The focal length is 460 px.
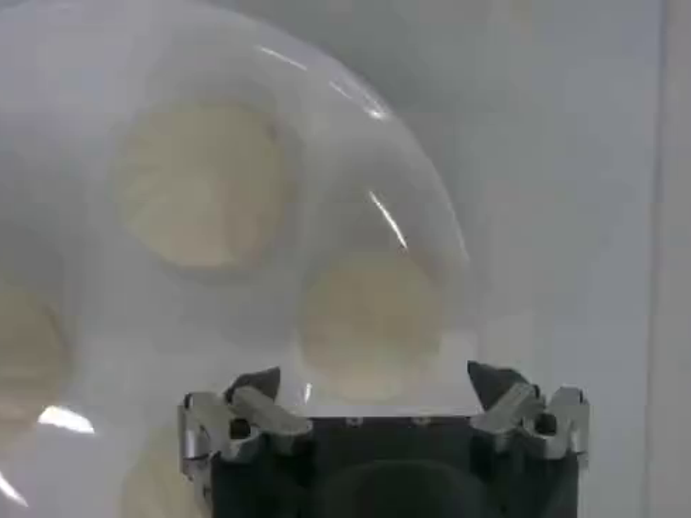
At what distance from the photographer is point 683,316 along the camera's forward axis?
1.081 feet

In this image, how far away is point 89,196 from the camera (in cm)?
21.3

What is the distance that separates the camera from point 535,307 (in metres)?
0.296

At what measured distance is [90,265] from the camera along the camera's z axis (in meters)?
0.216

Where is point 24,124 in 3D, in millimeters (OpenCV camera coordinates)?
(-138, -58, 198)

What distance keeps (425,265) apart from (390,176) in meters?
0.053

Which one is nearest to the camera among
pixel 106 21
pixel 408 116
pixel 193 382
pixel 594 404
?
pixel 106 21

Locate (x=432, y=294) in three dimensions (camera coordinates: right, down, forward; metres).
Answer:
(0.049, 0.020, 0.258)

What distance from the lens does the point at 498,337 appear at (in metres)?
0.287

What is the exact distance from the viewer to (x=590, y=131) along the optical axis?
304 millimetres

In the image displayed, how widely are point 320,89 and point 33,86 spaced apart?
12.4 centimetres

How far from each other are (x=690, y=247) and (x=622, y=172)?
0.081 metres

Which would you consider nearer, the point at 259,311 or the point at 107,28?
the point at 107,28

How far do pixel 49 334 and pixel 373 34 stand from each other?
0.741ft

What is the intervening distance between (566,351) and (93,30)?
0.322 metres

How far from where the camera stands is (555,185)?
29.8 centimetres

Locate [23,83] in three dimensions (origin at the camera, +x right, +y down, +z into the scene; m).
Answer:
(-0.135, -0.073, 0.194)

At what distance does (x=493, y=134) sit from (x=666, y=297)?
184 millimetres

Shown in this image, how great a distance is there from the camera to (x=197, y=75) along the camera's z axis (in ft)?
0.702

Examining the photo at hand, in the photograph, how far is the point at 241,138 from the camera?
22.6 centimetres

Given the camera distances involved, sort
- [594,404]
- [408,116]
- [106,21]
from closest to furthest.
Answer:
[106,21], [408,116], [594,404]

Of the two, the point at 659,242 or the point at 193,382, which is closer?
the point at 193,382

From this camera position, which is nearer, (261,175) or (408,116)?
(261,175)
